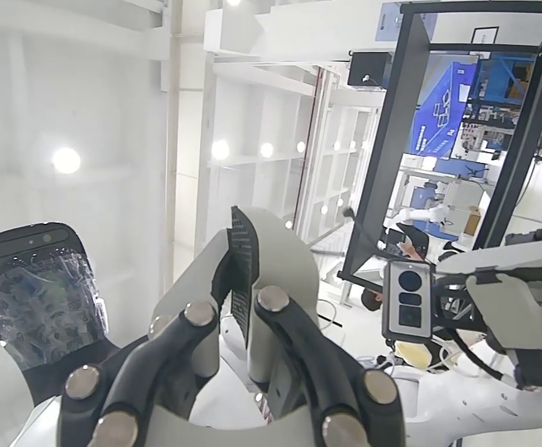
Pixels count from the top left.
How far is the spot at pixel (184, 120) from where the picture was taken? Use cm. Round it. The spot at pixel (184, 120) sits about 287 cm away.
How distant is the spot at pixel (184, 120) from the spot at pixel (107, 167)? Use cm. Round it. Close to 84 cm.
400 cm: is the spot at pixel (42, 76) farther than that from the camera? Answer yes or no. no
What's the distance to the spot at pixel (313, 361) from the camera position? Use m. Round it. The depth is 0.07 m.
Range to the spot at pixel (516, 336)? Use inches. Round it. Estimated at 7 in.
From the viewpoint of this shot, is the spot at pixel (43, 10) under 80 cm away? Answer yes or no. no
